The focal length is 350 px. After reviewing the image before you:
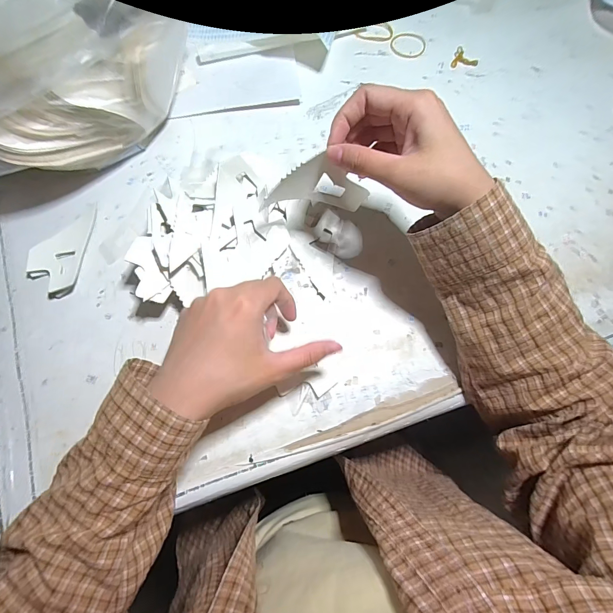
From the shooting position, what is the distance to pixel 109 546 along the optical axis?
0.223 metres

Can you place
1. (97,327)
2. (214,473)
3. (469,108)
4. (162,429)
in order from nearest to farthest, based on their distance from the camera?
(162,429)
(214,473)
(97,327)
(469,108)

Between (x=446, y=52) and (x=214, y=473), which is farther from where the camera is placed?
(x=446, y=52)

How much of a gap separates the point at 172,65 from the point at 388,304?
0.318 meters

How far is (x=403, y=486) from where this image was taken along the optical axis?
0.344 metres

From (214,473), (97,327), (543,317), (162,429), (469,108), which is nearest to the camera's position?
(162,429)

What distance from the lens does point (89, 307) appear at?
32.8 centimetres

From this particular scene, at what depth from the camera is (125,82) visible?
0.294m

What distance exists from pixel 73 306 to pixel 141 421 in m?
0.173

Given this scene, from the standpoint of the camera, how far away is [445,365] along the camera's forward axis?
0.318 m

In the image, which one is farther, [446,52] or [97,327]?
[446,52]

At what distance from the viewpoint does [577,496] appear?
241 mm

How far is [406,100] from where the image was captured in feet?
0.736

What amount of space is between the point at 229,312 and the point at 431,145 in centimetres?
16.9

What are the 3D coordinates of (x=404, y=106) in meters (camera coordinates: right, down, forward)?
(0.063, -0.129, 0.226)

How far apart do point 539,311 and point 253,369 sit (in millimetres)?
206

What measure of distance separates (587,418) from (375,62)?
16.71 inches

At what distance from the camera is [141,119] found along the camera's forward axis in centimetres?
33.5

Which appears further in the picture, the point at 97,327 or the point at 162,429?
the point at 97,327

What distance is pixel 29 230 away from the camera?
345 mm

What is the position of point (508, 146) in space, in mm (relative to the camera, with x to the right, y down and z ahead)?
(225, -178, 391)

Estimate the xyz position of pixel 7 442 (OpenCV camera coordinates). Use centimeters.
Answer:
(-25.1, 11.4, 29.4)

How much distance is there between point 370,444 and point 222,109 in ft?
1.426
